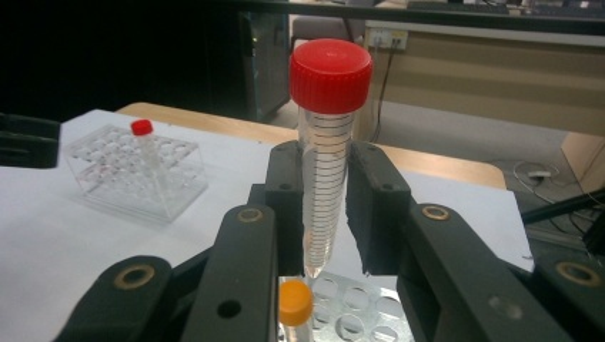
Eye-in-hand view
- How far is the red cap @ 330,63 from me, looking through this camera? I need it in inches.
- Estimated at 2.6 in.
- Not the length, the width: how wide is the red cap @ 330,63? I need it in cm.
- 1.8 cm wide.
